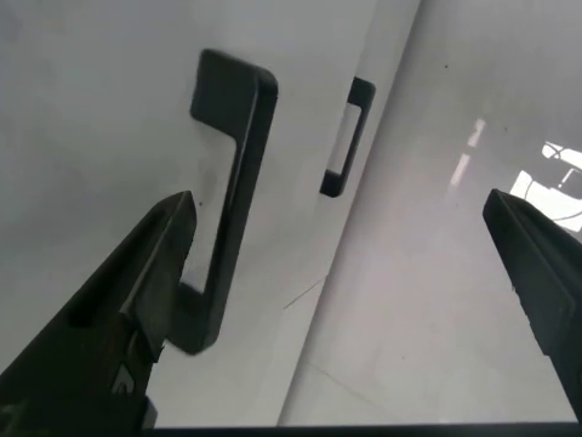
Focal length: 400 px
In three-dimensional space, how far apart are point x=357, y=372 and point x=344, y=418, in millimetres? About 92 millimetres
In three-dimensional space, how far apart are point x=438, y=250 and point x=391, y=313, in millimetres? About 123 millimetres
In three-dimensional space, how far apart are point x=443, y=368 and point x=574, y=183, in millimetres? About 300 millimetres
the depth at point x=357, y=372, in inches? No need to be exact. About 25 inches
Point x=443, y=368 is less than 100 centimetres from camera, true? Yes
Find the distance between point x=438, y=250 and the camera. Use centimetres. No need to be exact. About 53 centimetres
